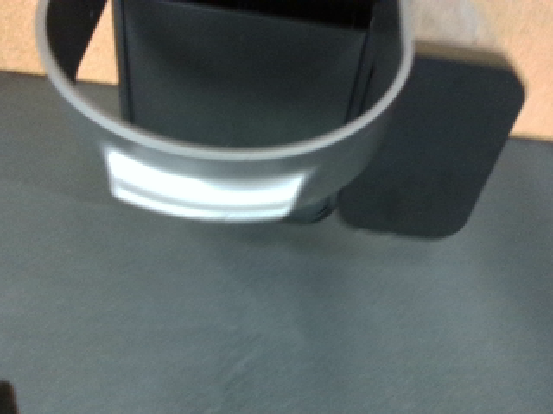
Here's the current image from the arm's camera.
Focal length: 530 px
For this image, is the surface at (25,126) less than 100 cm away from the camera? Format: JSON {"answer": true}
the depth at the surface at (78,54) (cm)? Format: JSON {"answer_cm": 19.3}
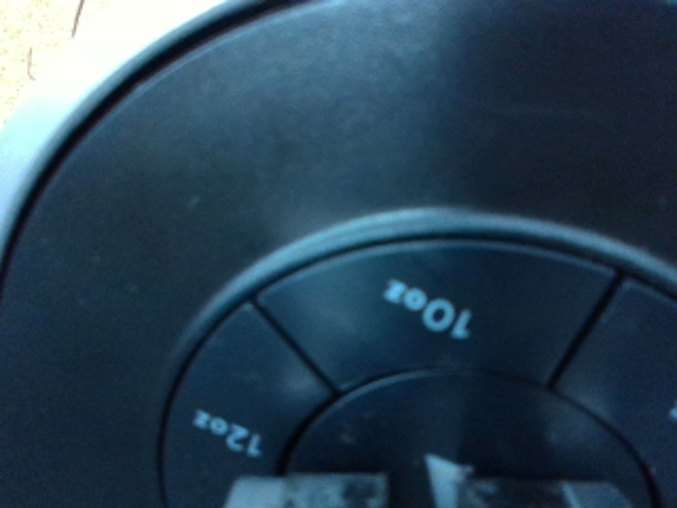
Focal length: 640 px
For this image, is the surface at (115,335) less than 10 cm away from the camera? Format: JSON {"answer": true}
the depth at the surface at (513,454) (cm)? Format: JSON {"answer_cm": 6.4}
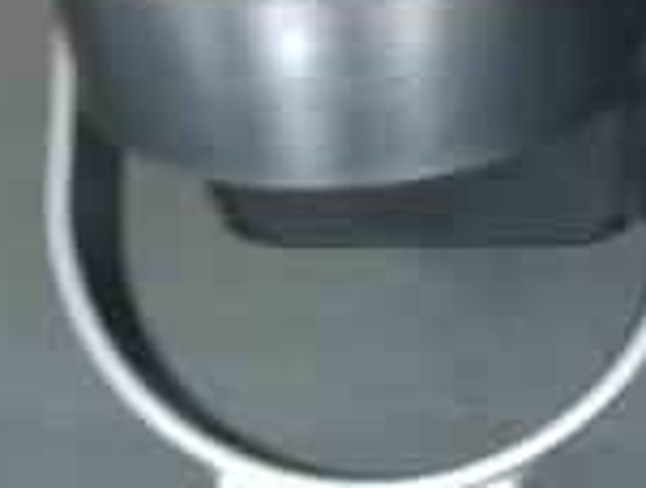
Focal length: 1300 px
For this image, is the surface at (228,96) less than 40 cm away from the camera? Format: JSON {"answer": true}
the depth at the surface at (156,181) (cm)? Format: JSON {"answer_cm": 55.0}
